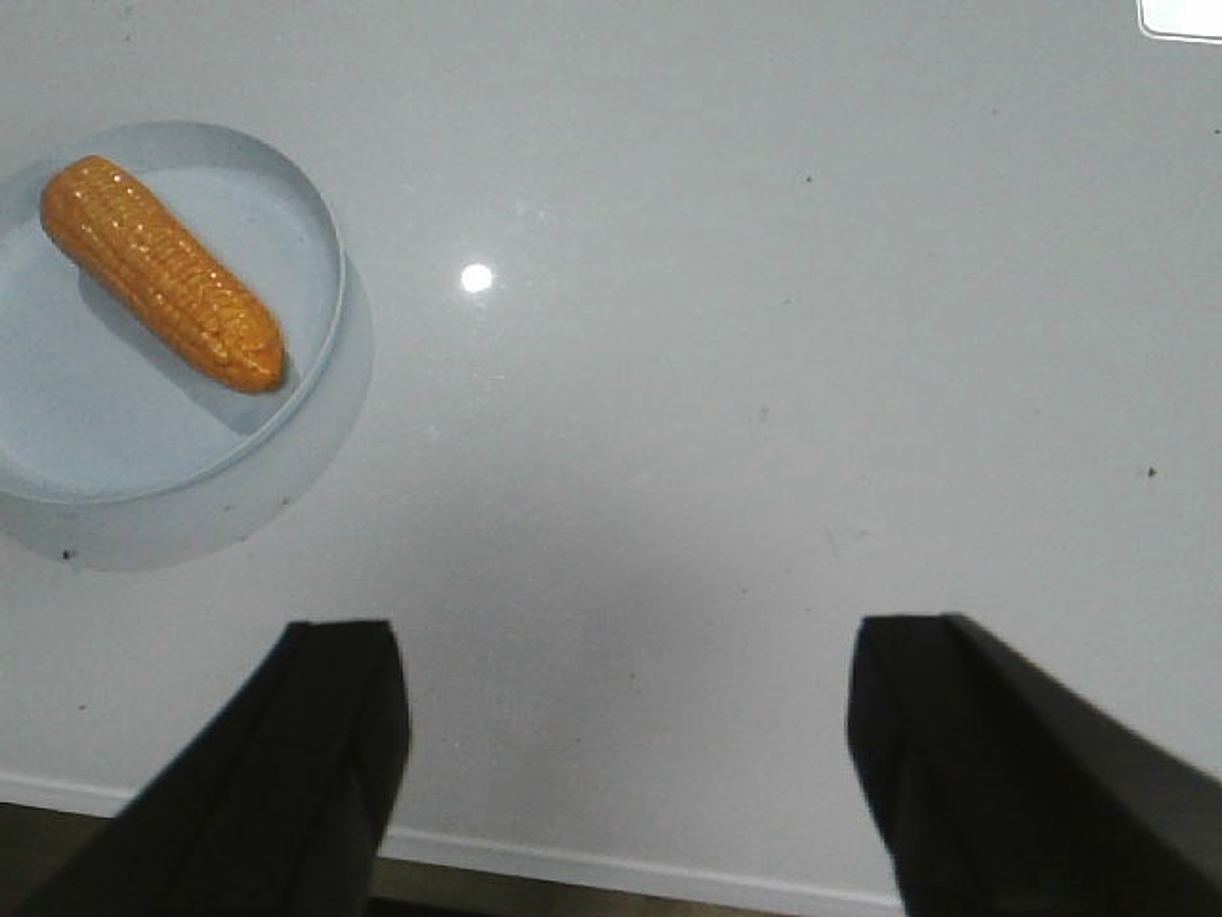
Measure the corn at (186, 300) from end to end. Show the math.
True size: about 12.9 cm
Edges: (58, 172), (273, 387)
Size in the image = sqrt((273 - 58)^2 + (387 - 172)^2) = 304 px
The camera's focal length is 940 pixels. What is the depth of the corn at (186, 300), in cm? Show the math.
Depth = focal length * true size / size in the image = 940 * 12.9 / 304 = 39.9 cm
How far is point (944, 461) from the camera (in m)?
0.377
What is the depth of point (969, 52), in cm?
45.3
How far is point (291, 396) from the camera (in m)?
0.402
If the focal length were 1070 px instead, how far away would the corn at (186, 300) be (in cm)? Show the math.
Depth = focal length * true size / size in the image = 1070 * 12.9 / 304 = 45.4 cm
